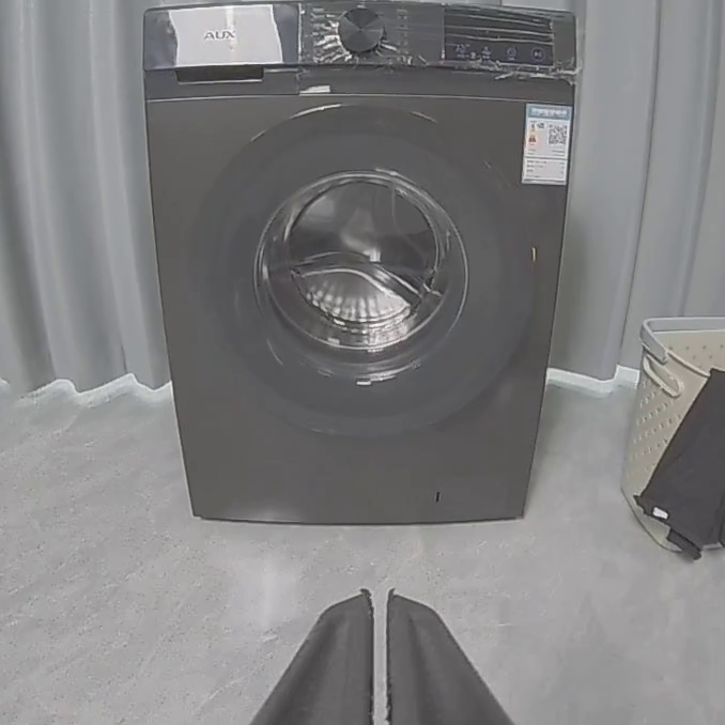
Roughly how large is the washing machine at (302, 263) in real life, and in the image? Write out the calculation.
Physical span ~ 58.9 cm
Edges: (158, 263), (559, 263)
Span in the image = 559 - 158 = 401 px
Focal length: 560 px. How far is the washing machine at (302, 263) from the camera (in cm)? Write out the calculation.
Depth = focal length * physical span / span in the image = 560 * 58.9 / 401 = 82.3 cm
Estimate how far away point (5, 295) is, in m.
1.281
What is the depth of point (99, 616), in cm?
73.5
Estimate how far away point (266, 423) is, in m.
0.874
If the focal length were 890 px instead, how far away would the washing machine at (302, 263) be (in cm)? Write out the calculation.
Depth = focal length * physical span / span in the image = 890 * 58.9 / 401 = 130.7 cm
